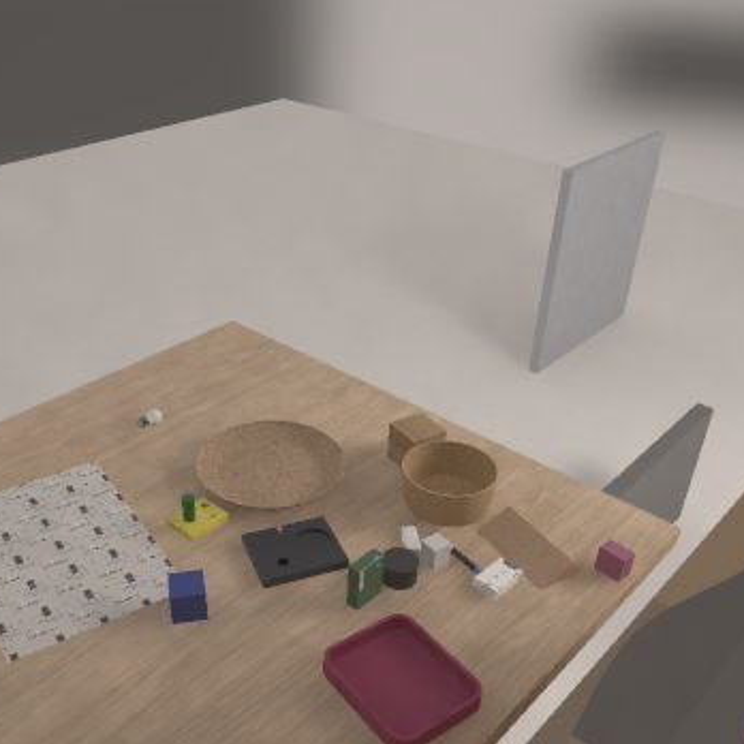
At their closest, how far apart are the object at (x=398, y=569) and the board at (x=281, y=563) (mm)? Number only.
37
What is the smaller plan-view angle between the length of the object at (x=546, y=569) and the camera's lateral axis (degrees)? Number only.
58
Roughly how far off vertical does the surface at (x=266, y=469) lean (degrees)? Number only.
90
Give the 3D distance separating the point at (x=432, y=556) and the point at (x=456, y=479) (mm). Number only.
183
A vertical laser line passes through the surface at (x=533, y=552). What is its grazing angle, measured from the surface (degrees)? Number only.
64
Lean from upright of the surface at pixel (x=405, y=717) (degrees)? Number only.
90
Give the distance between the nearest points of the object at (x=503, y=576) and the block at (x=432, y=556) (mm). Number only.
45
